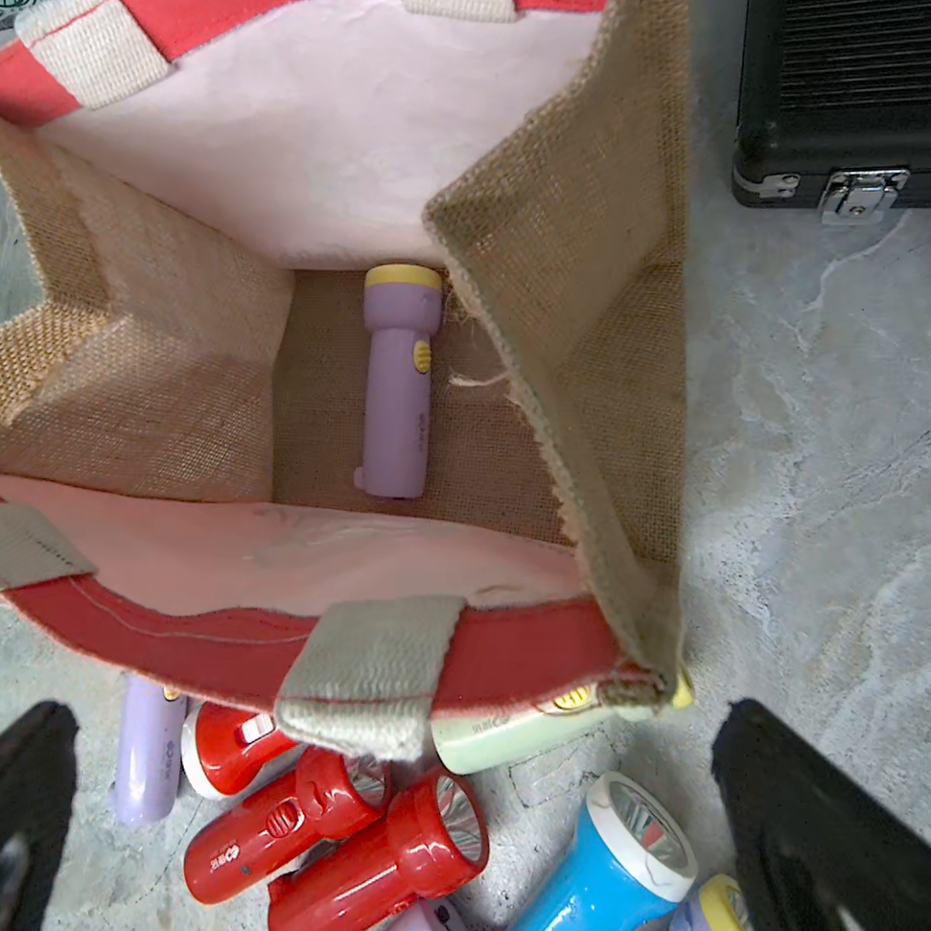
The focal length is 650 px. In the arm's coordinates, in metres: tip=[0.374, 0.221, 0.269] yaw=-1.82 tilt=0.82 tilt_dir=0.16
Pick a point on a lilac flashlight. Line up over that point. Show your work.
Lilac flashlight: pixel (399, 288)
Going straight down, the gripper lands at: (449, 698)
Error right in the picture ≈ -0.084 m
Error up in the picture ≈ 0.165 m
Picture right, in the arm's axes = (cos(yaw), sin(yaw)) = (cos(-1.82), sin(-1.82)) = (-0.247, -0.969)
Picture up, in the arm's axes = (-sin(yaw), cos(yaw)) = (0.969, -0.247)
Move = error right · picture right + error up · picture up = -0.084 · (-0.247, -0.969) + 0.165 · (0.969, -0.247) = (0.181, 0.041) m
Goal = tip + move = (0.374, 0.221) + (0.181, 0.041) = (0.555, 0.262) m
Distance to move = √(0.181² + 0.041²) = 0.186 m
Lined up before the move (within 0.02 m)? 0.186 ≥ 0.02, so no
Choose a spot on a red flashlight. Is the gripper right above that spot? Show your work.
Red flashlight: pixel (418, 854)
Going straight down, the gripper lands at: (449, 698)
Error right in the picture ≈ -0.077 m
Error up in the picture ≈ -0.099 m
Picture right, in the arm's axes = (cos(yaw), sin(yaw)) = (cos(-1.82), sin(-1.82)) = (-0.247, -0.969)
Picture up, in the arm's axes = (-sin(yaw), cos(yaw)) = (0.969, -0.247)
Move = error right · picture right + error up · picture up = -0.077 · (-0.247, -0.969) + (-0.099) · (0.969, -0.247) = (-0.077, 0.099) m
Goal = tip + move = (0.374, 0.221) + (-0.077, 0.099) = (0.297, 0.320) m
Distance to move = √((-0.077)² + 0.099²) = 0.125 m
Lined up (within 0.02 m)? 0.125 ≥ 0.02, so no
